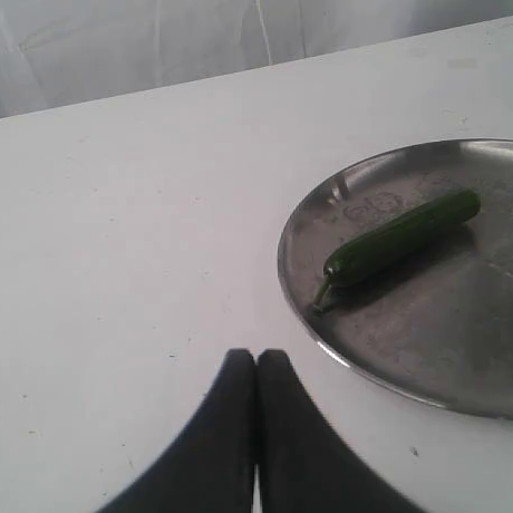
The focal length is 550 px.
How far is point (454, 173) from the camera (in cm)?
38.9
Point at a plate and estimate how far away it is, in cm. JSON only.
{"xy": [474, 347], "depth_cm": 26.6}
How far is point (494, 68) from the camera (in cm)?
53.8
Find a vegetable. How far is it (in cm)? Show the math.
Location: (398, 236)
Opposite edges: (381, 225), (400, 258)
Size in the image = √((400 - 381)² + (258 - 225)²) = 38 px
Actual size ≈ 2.1 cm
Distance = focal length × actual size / size in the image = 550 × 2.1 / 38 = 30.4 cm
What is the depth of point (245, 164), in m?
0.453
